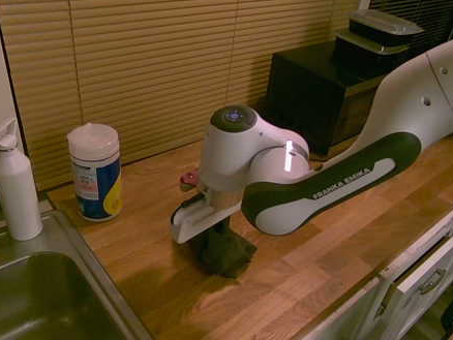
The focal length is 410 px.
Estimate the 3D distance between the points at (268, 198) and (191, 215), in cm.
18.1
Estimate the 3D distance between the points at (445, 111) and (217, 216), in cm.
41.9
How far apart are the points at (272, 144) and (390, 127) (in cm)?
17.9
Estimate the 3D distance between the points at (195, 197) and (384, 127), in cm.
33.0
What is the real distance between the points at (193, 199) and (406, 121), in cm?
35.8
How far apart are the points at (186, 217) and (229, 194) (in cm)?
8.4
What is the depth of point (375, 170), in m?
0.53
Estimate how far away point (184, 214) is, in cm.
71.2
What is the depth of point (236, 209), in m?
0.80
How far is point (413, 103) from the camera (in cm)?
50.8
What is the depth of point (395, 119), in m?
0.51
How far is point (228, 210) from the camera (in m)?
0.78
